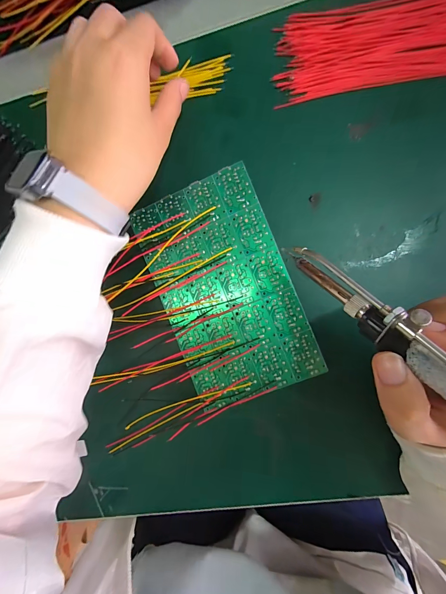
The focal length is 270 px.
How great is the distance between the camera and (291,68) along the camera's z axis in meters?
0.21

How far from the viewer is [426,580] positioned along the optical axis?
23.7 centimetres

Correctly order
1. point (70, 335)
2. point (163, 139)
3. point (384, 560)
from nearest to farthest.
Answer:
point (70, 335), point (163, 139), point (384, 560)

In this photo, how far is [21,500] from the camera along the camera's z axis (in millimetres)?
173

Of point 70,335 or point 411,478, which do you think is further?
point 411,478

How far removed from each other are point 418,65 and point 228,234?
183 millimetres

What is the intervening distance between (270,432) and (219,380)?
66mm

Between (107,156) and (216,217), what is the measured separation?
8.8 centimetres

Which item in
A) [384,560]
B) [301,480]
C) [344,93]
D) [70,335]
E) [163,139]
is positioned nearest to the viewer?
[70,335]

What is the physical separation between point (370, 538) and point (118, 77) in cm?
48.3

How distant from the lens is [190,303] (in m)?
0.22

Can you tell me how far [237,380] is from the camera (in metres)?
0.21

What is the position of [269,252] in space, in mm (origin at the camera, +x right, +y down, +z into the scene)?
(36, -34, 209)

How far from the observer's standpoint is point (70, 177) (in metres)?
0.14

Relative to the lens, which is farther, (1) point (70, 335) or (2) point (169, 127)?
(2) point (169, 127)

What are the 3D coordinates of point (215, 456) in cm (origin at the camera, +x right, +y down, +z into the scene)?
(-0.6, 13.8, 23.4)

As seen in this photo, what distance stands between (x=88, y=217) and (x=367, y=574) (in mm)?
427

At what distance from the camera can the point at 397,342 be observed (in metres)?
0.13

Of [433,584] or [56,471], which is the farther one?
[433,584]

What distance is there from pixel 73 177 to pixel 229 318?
5.42 inches

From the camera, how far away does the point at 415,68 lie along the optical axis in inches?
7.74

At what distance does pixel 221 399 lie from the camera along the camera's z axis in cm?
21.6

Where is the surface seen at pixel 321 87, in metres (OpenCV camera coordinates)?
(0.076, -0.162, 0.208)
